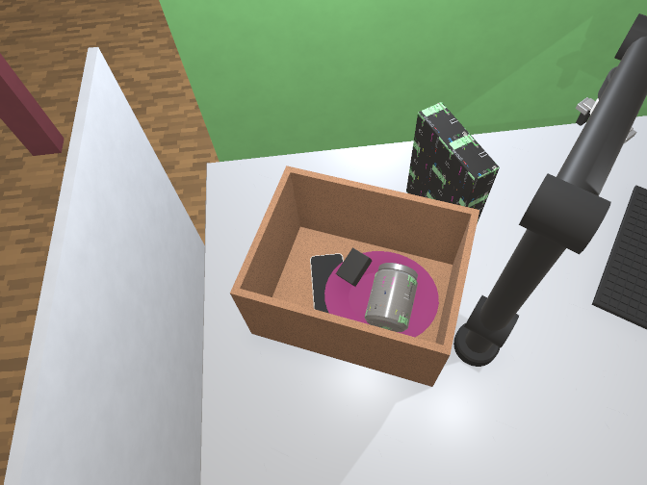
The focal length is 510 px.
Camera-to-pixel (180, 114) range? about 230.2cm
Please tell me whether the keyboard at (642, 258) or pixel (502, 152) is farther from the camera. pixel (502, 152)
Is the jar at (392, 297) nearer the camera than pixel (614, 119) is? no
